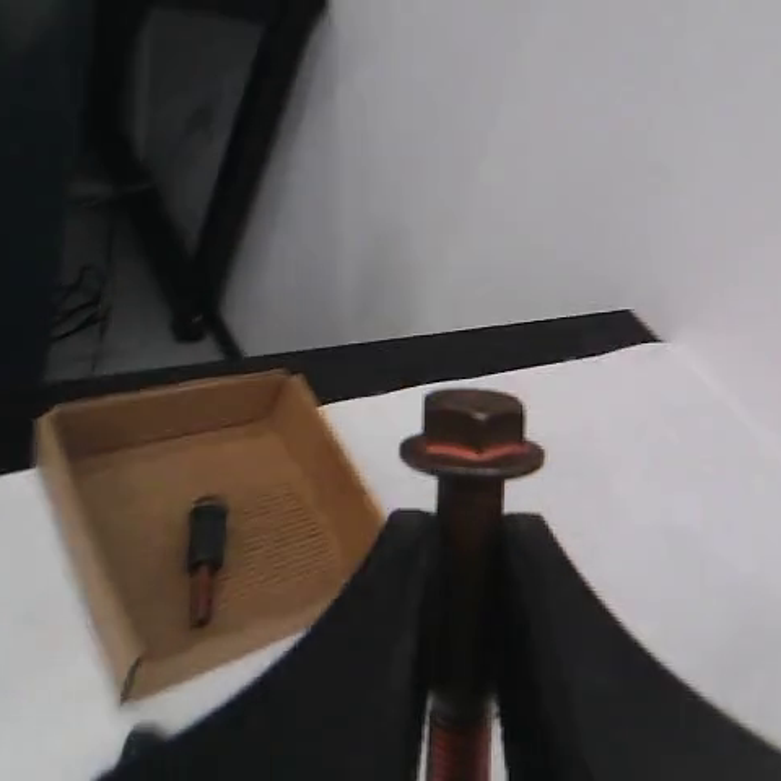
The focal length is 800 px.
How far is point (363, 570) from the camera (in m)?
0.096
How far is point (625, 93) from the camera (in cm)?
87.6
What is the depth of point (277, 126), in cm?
141.6
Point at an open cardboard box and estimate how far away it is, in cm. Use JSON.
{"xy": [161, 412], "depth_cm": 48.4}
